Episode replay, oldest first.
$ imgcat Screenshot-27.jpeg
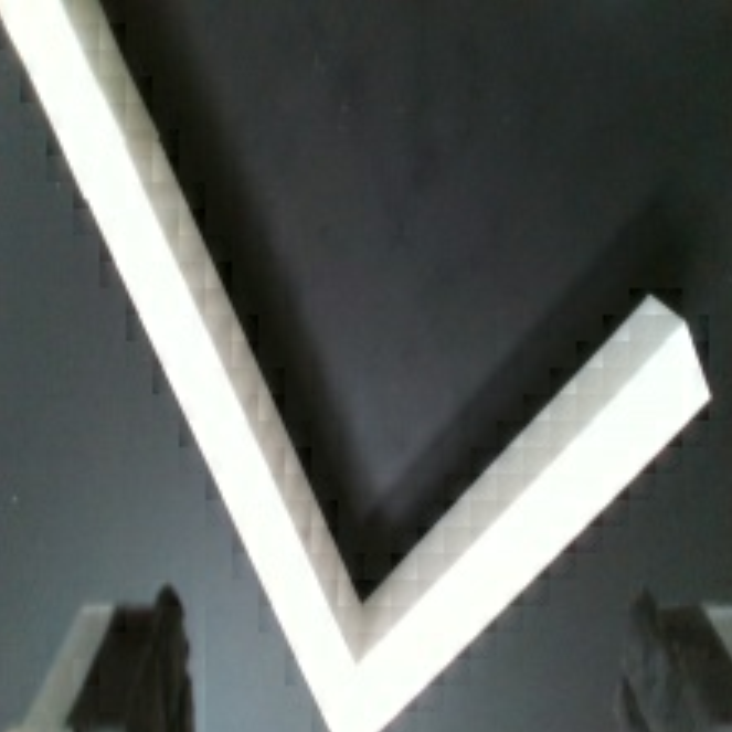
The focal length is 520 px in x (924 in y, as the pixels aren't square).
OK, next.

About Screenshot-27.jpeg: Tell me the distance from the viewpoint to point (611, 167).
21.4 cm

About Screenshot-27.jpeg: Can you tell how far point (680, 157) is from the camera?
21.2 cm

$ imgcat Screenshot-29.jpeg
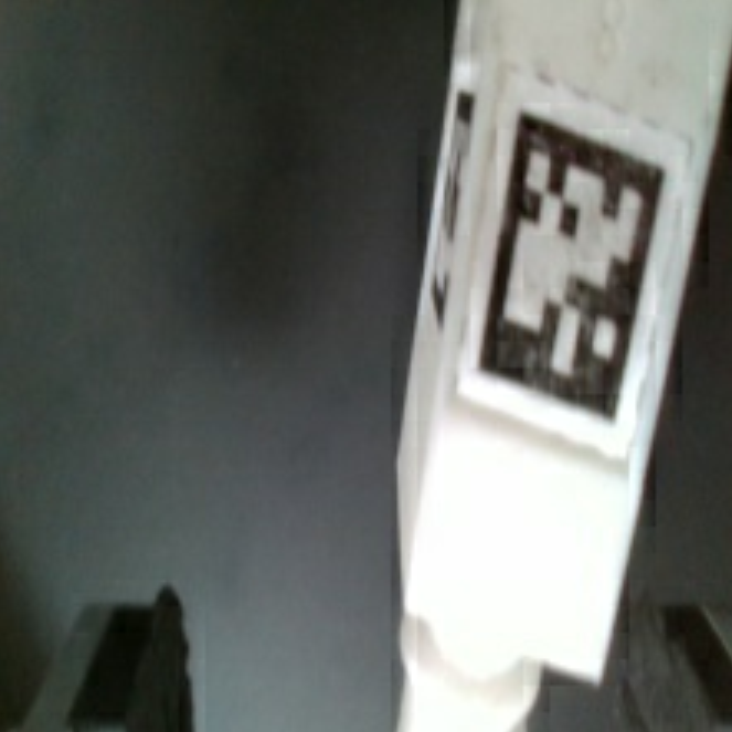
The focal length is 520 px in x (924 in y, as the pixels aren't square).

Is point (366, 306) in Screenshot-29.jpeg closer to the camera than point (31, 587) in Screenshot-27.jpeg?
Yes

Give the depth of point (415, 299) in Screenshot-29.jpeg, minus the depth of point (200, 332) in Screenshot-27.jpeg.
-10.2 cm

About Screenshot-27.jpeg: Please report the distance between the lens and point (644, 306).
21.9 cm

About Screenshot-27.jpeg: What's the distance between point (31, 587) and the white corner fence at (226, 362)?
13.7 cm

